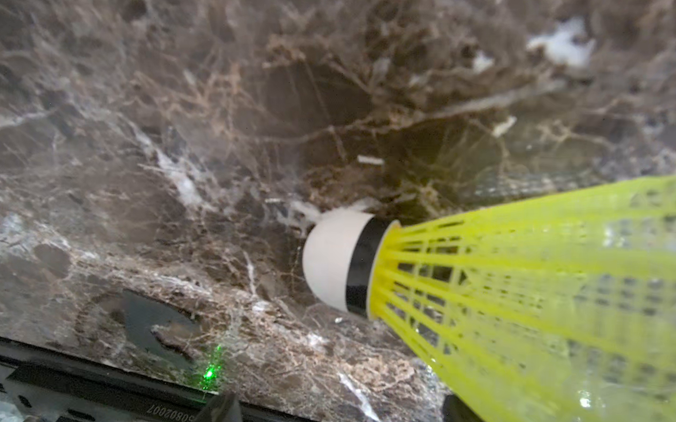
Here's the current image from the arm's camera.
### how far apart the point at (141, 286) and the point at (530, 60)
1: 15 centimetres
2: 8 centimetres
1

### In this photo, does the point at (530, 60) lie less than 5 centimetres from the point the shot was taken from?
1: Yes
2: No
2

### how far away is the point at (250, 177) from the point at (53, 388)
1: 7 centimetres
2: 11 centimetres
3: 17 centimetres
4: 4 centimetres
3

